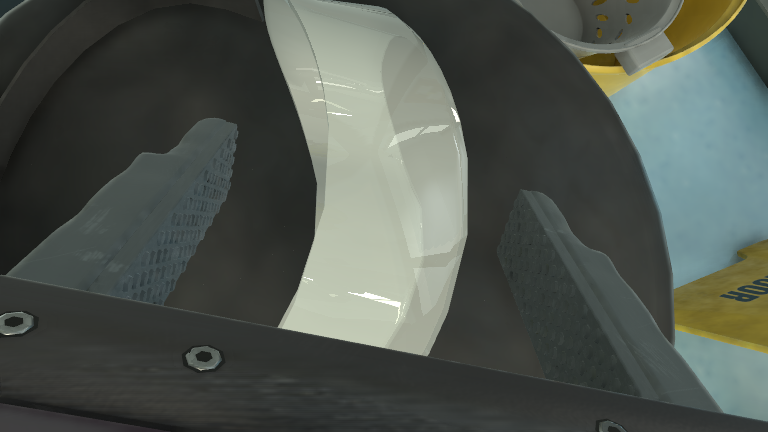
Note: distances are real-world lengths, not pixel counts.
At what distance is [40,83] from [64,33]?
0.022m

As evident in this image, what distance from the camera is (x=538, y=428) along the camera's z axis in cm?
7.0

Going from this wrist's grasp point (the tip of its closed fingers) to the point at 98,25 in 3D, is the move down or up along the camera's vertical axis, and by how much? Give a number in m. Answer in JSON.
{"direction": "up", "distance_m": 0.062}

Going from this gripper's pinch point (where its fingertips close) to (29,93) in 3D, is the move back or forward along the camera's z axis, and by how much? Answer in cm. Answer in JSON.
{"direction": "forward", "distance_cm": 2.7}

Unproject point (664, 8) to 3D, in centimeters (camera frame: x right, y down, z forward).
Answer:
(29.7, -22.0, 62.1)

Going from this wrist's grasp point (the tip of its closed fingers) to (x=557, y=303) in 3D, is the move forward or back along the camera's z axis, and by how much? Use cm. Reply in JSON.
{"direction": "back", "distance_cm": 4.6}

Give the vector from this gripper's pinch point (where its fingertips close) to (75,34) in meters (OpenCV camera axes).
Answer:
(-0.108, -0.058, 0.027)

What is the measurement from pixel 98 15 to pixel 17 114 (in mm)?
46

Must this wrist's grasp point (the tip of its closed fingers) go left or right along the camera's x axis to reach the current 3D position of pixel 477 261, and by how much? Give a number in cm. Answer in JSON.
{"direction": "right", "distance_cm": 4.1}

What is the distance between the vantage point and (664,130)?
915 mm

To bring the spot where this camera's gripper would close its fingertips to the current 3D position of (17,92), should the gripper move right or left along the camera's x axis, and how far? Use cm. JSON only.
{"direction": "left", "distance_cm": 12.6}

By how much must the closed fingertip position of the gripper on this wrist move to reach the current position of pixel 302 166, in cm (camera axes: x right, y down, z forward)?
(-2.9, -1.2, 4.9)

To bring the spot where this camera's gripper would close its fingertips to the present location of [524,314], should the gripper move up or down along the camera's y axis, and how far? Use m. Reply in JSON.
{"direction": "down", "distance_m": 0.035}

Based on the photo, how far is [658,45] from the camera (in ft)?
1.968

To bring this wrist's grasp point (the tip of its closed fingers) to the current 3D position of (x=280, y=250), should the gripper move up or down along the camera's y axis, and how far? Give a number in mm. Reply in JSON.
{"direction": "down", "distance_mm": 21}

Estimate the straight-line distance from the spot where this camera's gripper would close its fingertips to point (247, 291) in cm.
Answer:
7.0

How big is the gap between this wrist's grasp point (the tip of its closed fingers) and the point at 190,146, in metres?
0.059

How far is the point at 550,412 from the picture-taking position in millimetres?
73

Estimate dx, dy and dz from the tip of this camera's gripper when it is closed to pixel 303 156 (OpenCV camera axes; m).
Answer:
(-0.029, -0.016, 0.050)
